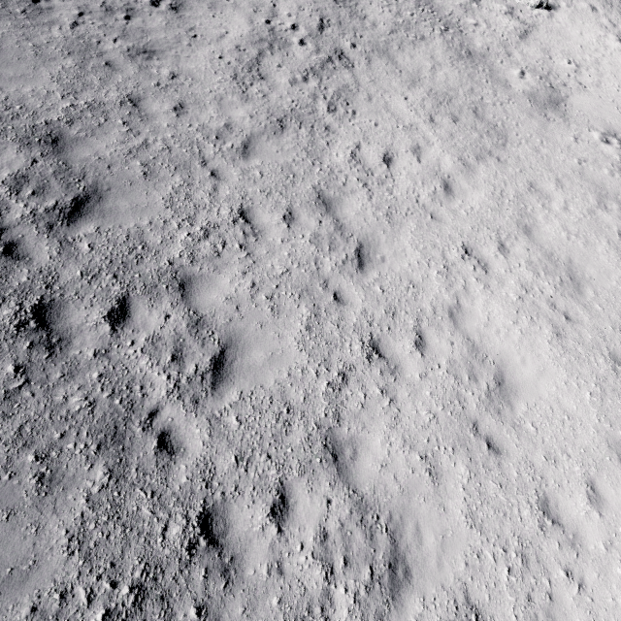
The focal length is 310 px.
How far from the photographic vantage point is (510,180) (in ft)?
32.6

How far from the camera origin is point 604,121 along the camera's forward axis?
12.5 meters

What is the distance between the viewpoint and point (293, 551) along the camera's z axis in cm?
452

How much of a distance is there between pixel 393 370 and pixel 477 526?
2.89 meters

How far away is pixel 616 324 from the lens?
7770mm

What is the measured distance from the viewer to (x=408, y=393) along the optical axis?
19.9 feet

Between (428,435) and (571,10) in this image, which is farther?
(571,10)

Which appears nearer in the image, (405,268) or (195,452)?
(195,452)

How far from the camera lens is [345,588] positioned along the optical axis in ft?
14.7

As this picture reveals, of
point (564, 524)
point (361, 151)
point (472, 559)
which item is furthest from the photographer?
point (361, 151)

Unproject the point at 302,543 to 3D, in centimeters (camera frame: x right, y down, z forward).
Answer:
(-12, 345, 459)

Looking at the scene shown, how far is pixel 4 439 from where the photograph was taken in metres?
4.08

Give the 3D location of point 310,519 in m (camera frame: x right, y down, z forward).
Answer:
(-0.01, 3.20, 4.76)

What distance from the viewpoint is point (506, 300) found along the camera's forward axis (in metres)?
7.70

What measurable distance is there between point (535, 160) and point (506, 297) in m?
6.30

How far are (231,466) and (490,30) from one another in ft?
71.2

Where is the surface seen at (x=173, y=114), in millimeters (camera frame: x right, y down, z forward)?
(-3439, -4897, 7777)

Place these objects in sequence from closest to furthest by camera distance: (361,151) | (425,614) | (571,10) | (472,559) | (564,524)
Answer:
(425,614), (472,559), (564,524), (361,151), (571,10)

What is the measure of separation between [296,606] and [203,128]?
9.75 meters

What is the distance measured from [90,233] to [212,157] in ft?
11.0

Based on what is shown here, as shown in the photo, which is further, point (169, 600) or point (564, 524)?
point (564, 524)

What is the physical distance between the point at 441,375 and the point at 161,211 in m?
6.73

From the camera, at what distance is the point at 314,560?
4.55 m
